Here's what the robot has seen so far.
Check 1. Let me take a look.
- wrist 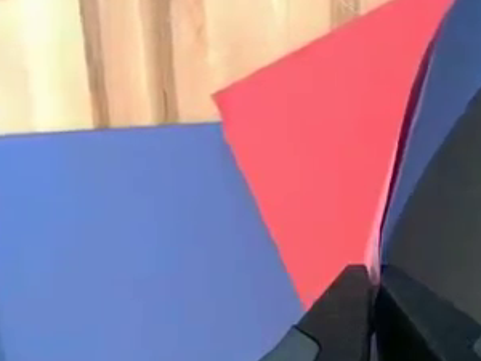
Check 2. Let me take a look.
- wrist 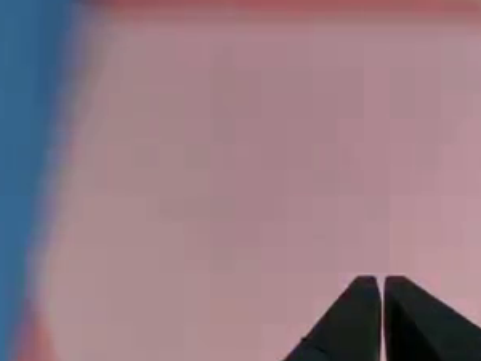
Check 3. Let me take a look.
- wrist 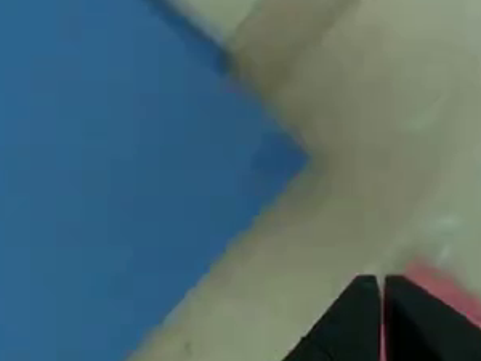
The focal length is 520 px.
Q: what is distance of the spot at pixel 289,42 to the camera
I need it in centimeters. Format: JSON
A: {"result_cm": 11.1}
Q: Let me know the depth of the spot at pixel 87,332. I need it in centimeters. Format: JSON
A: {"result_cm": 13.1}
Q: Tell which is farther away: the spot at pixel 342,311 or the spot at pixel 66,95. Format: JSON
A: {"result": "spot at pixel 66,95"}
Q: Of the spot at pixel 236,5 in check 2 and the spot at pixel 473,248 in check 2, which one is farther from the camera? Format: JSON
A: {"result": "spot at pixel 473,248 in check 2"}
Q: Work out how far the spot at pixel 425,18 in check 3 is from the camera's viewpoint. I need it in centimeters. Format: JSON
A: {"result_cm": 10.7}
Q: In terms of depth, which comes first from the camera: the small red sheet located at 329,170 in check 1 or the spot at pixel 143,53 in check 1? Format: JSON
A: {"result": "small red sheet located at 329,170 in check 1"}
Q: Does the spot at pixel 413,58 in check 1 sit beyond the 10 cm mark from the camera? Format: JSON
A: {"result": true}
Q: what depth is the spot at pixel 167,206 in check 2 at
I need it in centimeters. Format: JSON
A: {"result_cm": 12.8}
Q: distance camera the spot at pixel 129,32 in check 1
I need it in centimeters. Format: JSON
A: {"result_cm": 31.9}
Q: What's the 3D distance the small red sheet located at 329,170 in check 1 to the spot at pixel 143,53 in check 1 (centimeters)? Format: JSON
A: {"result_cm": 13.1}
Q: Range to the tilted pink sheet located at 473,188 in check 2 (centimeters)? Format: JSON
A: {"result_cm": 12.3}
